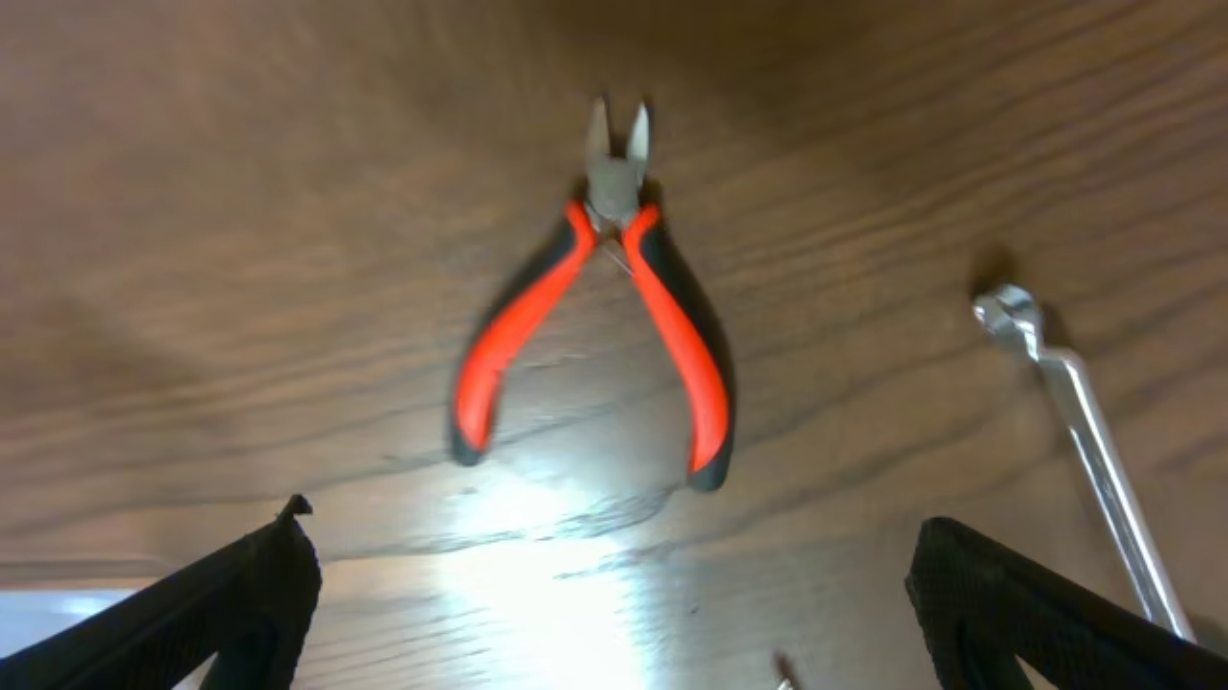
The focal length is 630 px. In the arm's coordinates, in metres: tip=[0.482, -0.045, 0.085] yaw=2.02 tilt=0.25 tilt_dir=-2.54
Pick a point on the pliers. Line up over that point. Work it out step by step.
Pliers: at (607, 213)
Spot straight below the gripper: (621, 402)
Offset right in the image ≈ -0.004 m
Offset up in the image ≈ 0.055 m
Image right, in the arm's axes = (cos(yaw), sin(yaw)) = (cos(2.02), sin(2.02)) = (-0.434, 0.901)
Image up, in the arm's axes = (-sin(yaw), cos(yaw)) = (-0.901, -0.434)
Move = offset right × image right + offset up × image up = -0.004 × (-0.434, 0.901) + 0.055 × (-0.901, -0.434) = (-0.048, -0.027) m
Target = tip + move = (0.482, -0.045) + (-0.048, -0.027) = (0.434, -0.072) m
Length of the move = √((-0.048)² + (-0.027)²) = 0.055 m
Lined up before the move (within 0.02 m)? 0.055 ≥ 0.02, so no
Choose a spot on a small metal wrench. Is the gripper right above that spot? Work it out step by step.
Small metal wrench: at (1004, 307)
Spot straight below the gripper: (621, 402)
Offset right in the image ≈ 0.106 m
Offset up in the image ≈ 0.030 m
Image right, in the arm's axes = (cos(yaw), sin(yaw)) = (cos(2.02), sin(2.02)) = (-0.434, 0.901)
Image up, in the arm's axes = (-sin(yaw), cos(yaw)) = (-0.901, -0.434)
Move = offset right × image right + offset up × image up = 0.106 × (-0.434, 0.901) + 0.030 × (-0.901, -0.434) = (-0.073, 0.082) m
Target = tip + move = (0.482, -0.045) + (-0.073, 0.082) = (0.409, 0.037) m
Length of the move = √((-0.073)² + 0.082²) = 0.110 m
Lined up (within 0.02 m)? 0.110 ≥ 0.02, so no
